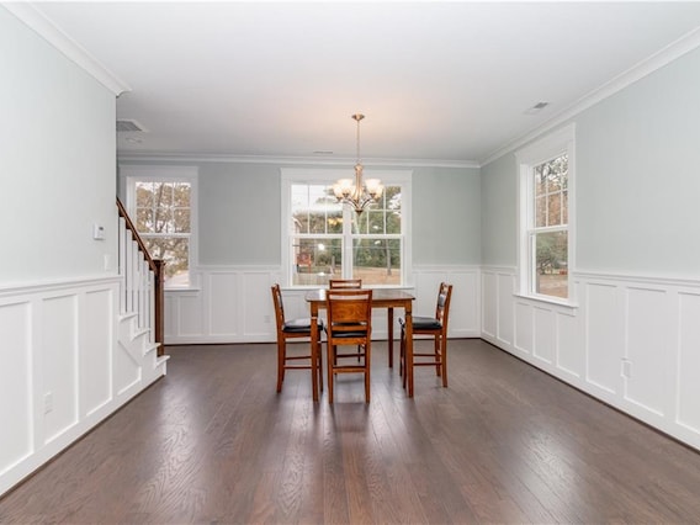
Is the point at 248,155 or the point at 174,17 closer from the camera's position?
the point at 174,17

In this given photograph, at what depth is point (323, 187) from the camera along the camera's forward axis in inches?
229

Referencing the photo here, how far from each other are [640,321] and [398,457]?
2004 millimetres

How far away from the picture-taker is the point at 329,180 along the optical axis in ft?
18.9

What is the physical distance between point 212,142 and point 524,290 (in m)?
4.00

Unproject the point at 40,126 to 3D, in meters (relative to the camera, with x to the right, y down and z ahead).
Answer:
(-1.76, -0.78, 2.40)

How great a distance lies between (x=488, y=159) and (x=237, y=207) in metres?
3.44

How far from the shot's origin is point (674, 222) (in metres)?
2.70

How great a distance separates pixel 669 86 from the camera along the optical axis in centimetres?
274

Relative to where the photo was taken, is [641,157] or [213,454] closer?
[213,454]

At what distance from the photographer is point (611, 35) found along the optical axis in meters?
2.52

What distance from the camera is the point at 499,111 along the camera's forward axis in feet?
12.8

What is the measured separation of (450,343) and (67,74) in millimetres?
4902

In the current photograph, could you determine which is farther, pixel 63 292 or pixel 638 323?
pixel 638 323

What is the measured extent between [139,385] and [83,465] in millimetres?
1244

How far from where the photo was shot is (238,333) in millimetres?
5630

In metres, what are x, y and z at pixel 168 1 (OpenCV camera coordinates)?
(-0.95, -1.37, 2.21)

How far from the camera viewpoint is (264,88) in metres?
3.32

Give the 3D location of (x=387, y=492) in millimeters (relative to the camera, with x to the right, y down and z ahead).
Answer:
(187, 1142, 2085)

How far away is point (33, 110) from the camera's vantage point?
235 centimetres

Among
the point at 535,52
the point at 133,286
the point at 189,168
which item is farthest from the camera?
the point at 189,168

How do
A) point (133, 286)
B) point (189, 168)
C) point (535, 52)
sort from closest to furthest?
point (535, 52)
point (133, 286)
point (189, 168)

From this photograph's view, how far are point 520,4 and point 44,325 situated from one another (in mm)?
3145
